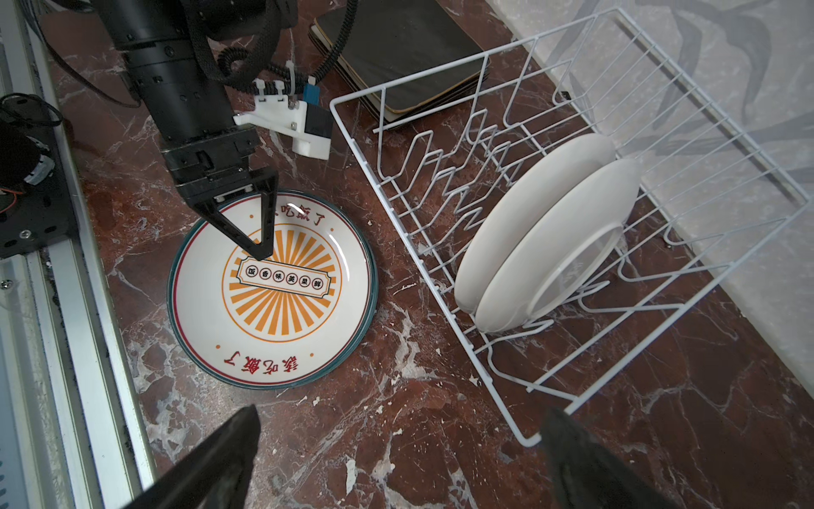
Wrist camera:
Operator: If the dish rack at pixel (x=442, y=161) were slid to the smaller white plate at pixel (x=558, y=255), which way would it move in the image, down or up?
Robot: down
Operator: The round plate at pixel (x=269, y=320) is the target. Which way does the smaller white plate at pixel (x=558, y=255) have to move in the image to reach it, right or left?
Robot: left
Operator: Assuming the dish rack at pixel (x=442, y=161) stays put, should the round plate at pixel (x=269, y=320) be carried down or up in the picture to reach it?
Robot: up
